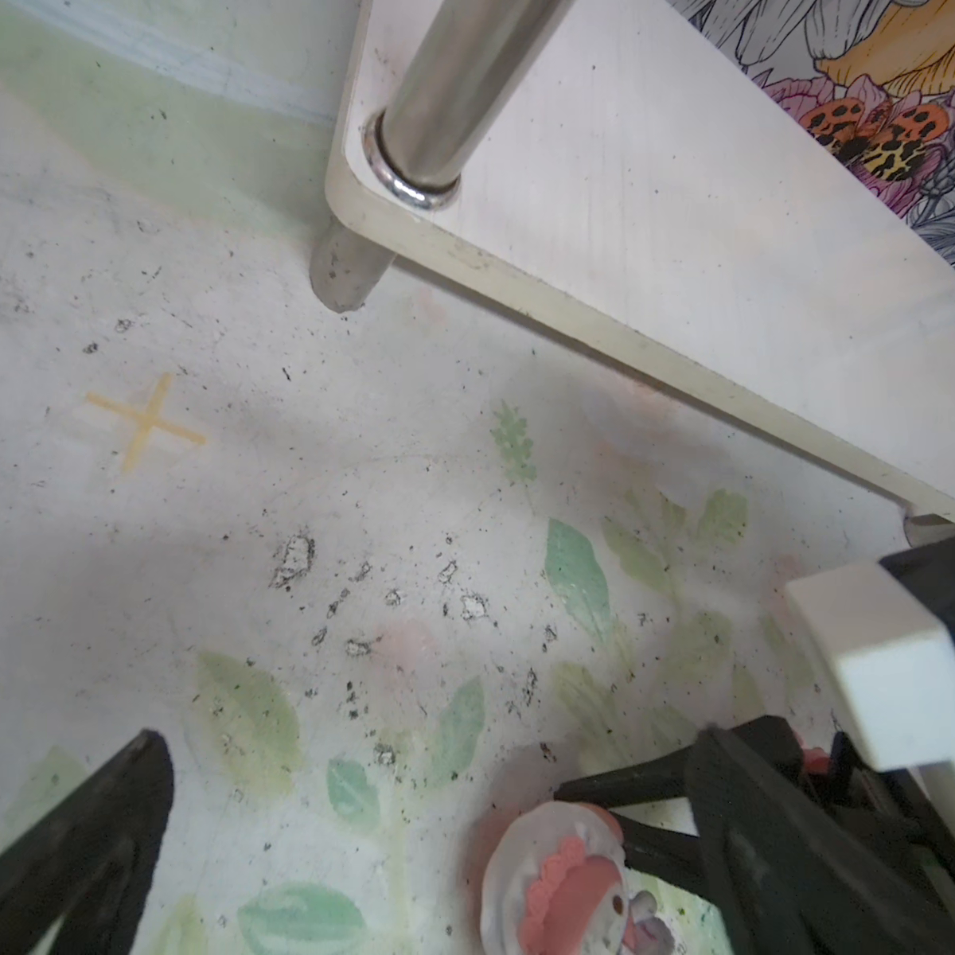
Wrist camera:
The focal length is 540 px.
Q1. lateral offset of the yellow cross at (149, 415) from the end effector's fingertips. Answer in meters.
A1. Left: 0.085 m.

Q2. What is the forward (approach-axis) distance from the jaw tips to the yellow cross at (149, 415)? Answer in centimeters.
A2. 9.1 cm.

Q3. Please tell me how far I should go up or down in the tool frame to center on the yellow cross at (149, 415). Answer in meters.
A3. Up: 0.026 m.

